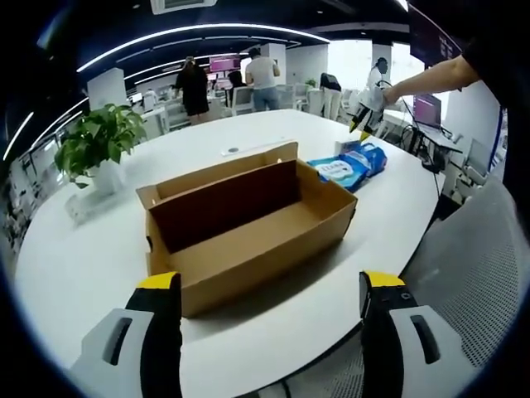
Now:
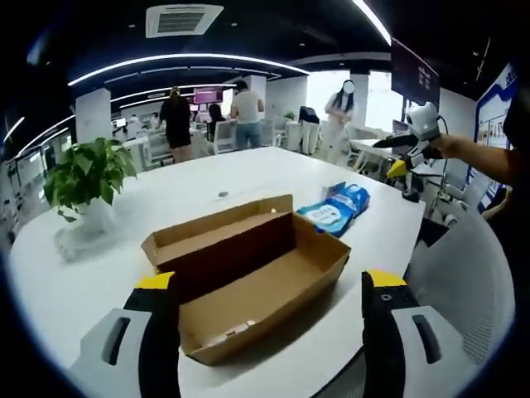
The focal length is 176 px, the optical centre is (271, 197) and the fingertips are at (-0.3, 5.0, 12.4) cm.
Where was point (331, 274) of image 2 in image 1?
[334, 223]
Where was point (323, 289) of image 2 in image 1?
[326, 244]
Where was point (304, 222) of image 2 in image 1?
[308, 170]
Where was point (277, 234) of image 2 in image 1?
[279, 183]
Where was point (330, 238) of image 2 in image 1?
[334, 187]
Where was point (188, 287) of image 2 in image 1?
[183, 233]
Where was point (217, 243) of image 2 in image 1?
[212, 186]
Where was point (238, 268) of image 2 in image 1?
[237, 216]
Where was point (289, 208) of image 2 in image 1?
[293, 155]
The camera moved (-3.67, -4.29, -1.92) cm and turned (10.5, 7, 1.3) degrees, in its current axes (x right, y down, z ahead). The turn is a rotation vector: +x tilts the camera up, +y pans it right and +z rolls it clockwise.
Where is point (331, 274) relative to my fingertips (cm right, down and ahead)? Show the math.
Match in image 1: (334, 223)
Lens distortion: too large to triangulate
Estimated depth ≈ 24.7 cm
Right of the camera ≈ 9.5 cm
Down from the camera ≈ 12.1 cm
Offset = (right, down, depth) − fingertips = (9.5, 12.1, 24.7) − (-0.3, 5.0, 12.4) = (9.8, 7.1, 12.3) cm
Between the fingers? no
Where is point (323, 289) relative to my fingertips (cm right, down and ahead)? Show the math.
Match in image 1: (326, 244)
Lens distortion: too large to triangulate
Estimated depth ≈ 25.9 cm
Right of the camera ≈ 8.8 cm
Down from the camera ≈ 15.6 cm
Offset = (right, down, depth) − fingertips = (8.8, 15.6, 25.9) − (-0.3, 5.0, 12.4) = (9.1, 10.6, 13.5) cm
Between the fingers? no
